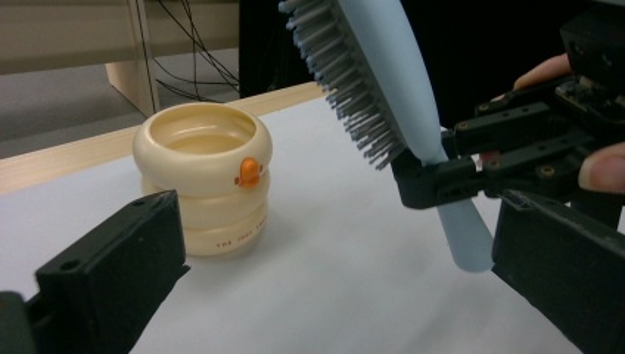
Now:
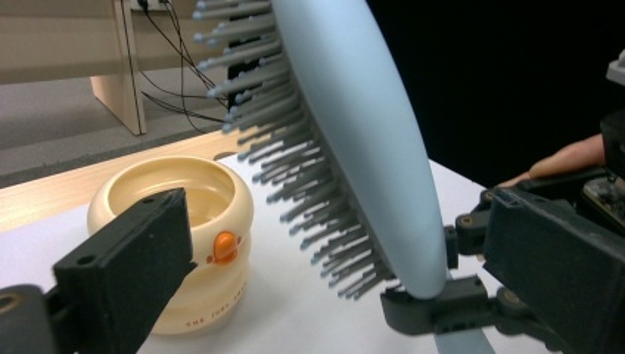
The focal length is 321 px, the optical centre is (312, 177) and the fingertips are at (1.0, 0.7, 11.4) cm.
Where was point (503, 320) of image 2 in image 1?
[489, 183]
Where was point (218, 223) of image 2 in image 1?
[242, 152]
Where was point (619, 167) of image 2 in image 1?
[579, 65]
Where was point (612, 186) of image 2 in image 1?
[577, 85]
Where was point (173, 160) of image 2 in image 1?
[200, 107]
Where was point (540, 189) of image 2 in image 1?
[522, 96]
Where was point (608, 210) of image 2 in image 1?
[570, 100]
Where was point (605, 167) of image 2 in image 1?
[573, 73]
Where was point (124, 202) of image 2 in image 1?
[165, 140]
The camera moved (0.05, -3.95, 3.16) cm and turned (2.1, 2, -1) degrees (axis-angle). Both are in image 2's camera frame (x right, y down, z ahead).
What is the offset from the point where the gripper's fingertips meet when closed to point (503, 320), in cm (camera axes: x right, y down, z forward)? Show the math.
In image 1: (489, 183)
Lens distortion: small
Corrected for the turn = (489, 183) rotated by (-2.1, -2, 1) degrees = (475, 198)
Parallax in y = 198 - 320 = -122 px
Pixels from centre = 198 - 177 = 21 px
Depth = (focal length * move down - pixels from centre * move ahead) / parallax = (321 * (-3.95) - 21 * 3.16) / (-122) = (-1267.95 - 66.36) / (-122) = -1334.31 / (-122) = 10.9 cm
Right of the camera = (x - centre x) * depth / focal length = (503 - 312) * 10.9 / 321 = 6.5 cm
Down from the camera = (y - centre y) * depth / focal length = (320 - 177) * 10.9 / 321 = 4.9 cm
From the fingertips = (right, down, depth) - fingertips = (6.5, 4.9, 10.9) - (1.0, 0.7, 11.4) = (5.5, 4.2, -0.5) cm
Is that point where the fingertips would close? no
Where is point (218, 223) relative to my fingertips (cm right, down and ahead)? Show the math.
In image 1: (242, 152)
Lens distortion: small
Corrected for the turn = (242, 152) rotated by (-2.1, -2, 1) degrees = (231, 162)
Parallax in y = 162 - 223 = -61 px
Pixels from centre = 162 - 177 = -15 px
Depth = (focal length * move down - pixels from centre * move ahead) / parallax = (321 * (-3.95) - (-15) * 3.16) / (-61) = (-1267.95 - (-47.4)) / (-61) = -1220.55 / (-61) = 20.0 cm
Right of the camera = (x - centre x) * depth / focal length = (218 - 312) * 20.0 / 321 = -5.9 cm
Down from the camera = (y - centre y) * depth / focal length = (223 - 177) * 20.0 / 321 = 2.9 cm
From the fingertips = (right, down, depth) - fingertips = (-5.9, 2.9, 20.0) - (1.0, 0.7, 11.4) = (-6.9, 2.2, 8.6) cm
Is that point where the fingertips would close? no
